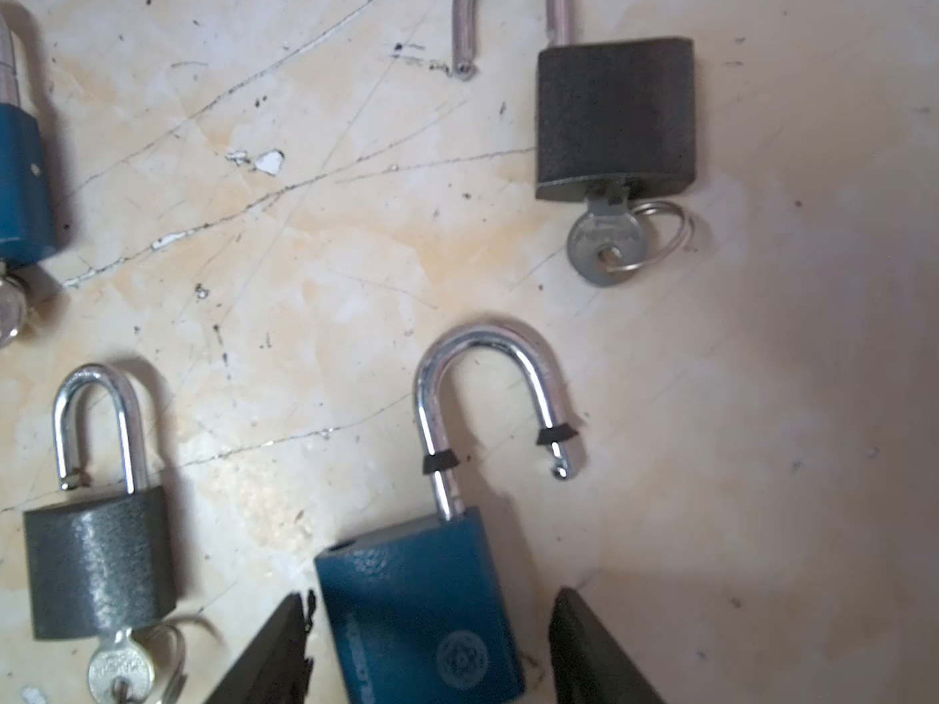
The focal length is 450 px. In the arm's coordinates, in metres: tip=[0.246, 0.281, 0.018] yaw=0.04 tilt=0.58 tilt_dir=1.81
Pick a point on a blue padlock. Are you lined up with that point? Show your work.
Blue padlock: pixel (423, 634)
Going straight down, the gripper lands at: (419, 625)
Gap right in the picture ~ 0.002 m
Gap up in the picture ~ 0.001 m
Picture right, in the arm's axes = (cos(yaw), sin(yaw)) = (cos(0.04), sin(0.04)) = (0.999, 0.040)
Picture up, in the arm's axes = (-sin(yaw), cos(yaw)) = (-0.040, 0.999)
Move = gap right * picture right + gap up * picture up = 0.002 * (0.999, 0.040) + 0.001 * (-0.040, 0.999) = (0.002, 0.001) m
New position = tip + move = (0.246, 0.281) + (0.002, 0.001) = (0.248, 0.282) m
Length of the move = sqrt(0.002**2 + 0.001**2) = 0.002 m
Lined up (within 0.02 m)? 0.002 < 0.02, so yes
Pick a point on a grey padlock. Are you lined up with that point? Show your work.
Grey padlock: pixel (97, 546)
Going straight down, the gripper lands at: (419, 625)
Gap right in the picture ~ -0.074 m
Gap up in the picture ~ 0.014 m
Picture right, in the arm's axes = (cos(yaw), sin(yaw)) = (cos(0.04), sin(0.04)) = (0.999, 0.040)
Picture up, in the arm's axes = (-sin(yaw), cos(yaw)) = (-0.040, 0.999)
Move = gap right * picture right + gap up * picture up = -0.074 * (0.999, 0.040) + 0.014 * (-0.040, 0.999) = (-0.074, 0.011) m
New position = tip + move = (0.246, 0.281) + (-0.074, 0.011) = (0.172, 0.292) m
Length of the move = sqrt((-0.074)**2 + 0.011**2) = 0.075 m
Lined up (within 0.02 m)? 0.075 >= 0.02, so no
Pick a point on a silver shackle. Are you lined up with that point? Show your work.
Silver shackle: pixel (89, 375)
Going straight down, the gripper lands at: (419, 625)
Gap right in the picture ~ -0.081 m
Gap up in the picture ~ 0.050 m
Picture right, in the arm's axes = (cos(yaw), sin(yaw)) = (cos(0.04), sin(0.04)) = (0.999, 0.040)
Picture up, in the arm's axes = (-sin(yaw), cos(yaw)) = (-0.040, 0.999)
Move = gap right * picture right + gap up * picture up = -0.081 * (0.999, 0.040) + 0.050 * (-0.040, 0.999) = (-0.083, 0.047) m
New position = tip + move = (0.246, 0.281) + (-0.083, 0.047) = (0.163, 0.328) m
Length of the move = sqrt((-0.083)**2 + 0.047**2) = 0.095 m
Lined up (within 0.02 m)? 0.095 >= 0.02, so no
